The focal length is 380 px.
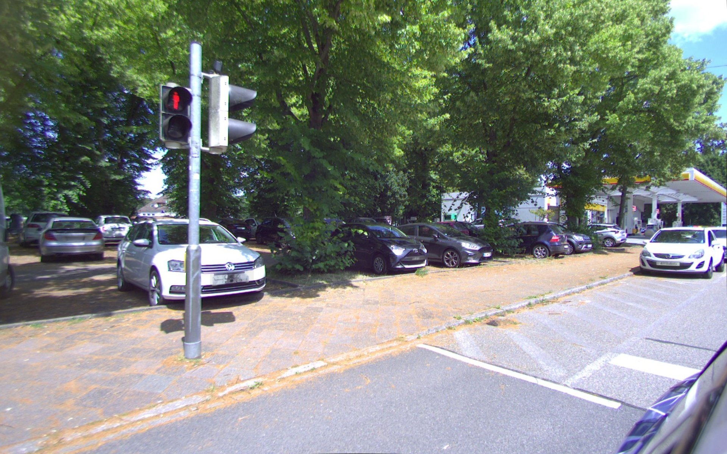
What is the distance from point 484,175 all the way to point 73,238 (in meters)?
14.6

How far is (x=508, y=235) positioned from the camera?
14.4 meters

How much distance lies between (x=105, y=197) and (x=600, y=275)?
3732 centimetres

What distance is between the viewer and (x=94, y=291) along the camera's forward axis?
804 centimetres

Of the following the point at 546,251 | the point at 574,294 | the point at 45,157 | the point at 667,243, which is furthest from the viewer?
the point at 45,157

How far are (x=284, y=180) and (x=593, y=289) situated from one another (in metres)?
7.61

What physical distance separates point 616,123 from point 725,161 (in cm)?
7286

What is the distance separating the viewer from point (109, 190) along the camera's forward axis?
106 feet

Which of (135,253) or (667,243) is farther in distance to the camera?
(667,243)

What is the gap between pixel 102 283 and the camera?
9.00 metres

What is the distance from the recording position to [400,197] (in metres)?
51.7

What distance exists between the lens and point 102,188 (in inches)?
1318

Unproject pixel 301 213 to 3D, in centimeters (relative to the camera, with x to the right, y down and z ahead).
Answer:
(-140, -21, 912)

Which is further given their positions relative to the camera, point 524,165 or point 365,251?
point 524,165

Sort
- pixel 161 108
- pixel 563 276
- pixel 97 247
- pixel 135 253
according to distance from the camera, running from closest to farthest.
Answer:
pixel 161 108, pixel 135 253, pixel 563 276, pixel 97 247

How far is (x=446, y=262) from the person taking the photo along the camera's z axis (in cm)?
1235

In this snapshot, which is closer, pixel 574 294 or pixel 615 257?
pixel 574 294

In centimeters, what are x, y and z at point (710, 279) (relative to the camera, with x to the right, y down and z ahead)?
(984, 152, 1051)

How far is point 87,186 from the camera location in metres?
23.7

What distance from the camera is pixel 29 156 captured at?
76.7 ft

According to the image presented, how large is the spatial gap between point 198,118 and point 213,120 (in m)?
0.15

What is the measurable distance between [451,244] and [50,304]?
10098 millimetres

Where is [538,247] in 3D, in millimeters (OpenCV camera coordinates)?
(7278, 957, 15245)
